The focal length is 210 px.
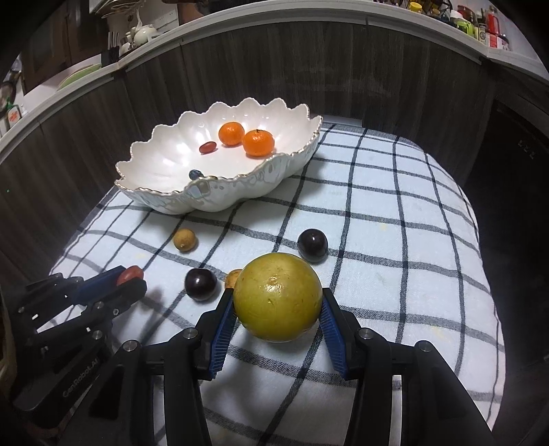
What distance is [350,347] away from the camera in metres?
0.069

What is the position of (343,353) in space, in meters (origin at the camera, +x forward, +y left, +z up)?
(0.068, -0.025, -0.044)

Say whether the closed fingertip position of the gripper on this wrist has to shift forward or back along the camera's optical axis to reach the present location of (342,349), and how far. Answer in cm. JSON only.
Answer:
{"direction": "back", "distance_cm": 6.0}

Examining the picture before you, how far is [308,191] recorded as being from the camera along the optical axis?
0.809 ft

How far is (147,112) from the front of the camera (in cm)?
69.0

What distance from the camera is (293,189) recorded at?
25.1cm

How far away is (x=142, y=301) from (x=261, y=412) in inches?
5.60

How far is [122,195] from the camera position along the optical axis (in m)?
0.284

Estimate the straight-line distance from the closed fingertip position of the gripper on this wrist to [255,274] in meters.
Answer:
0.037

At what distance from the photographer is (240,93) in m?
0.573

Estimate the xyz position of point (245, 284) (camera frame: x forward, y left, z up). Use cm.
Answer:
(9.9, 1.5, -2.3)

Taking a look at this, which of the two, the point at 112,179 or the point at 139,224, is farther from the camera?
the point at 112,179

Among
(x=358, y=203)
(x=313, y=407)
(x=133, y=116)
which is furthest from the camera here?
(x=133, y=116)

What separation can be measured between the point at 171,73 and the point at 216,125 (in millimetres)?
522

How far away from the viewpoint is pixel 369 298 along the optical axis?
0.495ft

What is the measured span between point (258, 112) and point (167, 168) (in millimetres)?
184

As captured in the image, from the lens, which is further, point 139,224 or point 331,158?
point 331,158

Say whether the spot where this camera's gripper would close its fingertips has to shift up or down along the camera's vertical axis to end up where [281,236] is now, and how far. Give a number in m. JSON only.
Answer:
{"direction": "up", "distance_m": 0.036}

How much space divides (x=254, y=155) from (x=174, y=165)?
0.454 feet

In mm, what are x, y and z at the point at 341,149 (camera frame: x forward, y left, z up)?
(307, -103, 140)

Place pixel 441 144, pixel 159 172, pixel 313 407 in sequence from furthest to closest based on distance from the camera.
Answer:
pixel 441 144 → pixel 159 172 → pixel 313 407

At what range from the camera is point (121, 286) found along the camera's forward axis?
0.387ft

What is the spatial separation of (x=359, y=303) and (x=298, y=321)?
0.268 feet

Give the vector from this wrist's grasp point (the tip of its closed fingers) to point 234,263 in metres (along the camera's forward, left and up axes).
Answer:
(0.058, 0.040, 0.012)

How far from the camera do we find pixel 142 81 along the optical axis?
1.853 feet

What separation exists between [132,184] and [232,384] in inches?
9.69

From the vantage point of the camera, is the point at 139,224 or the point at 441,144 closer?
the point at 139,224
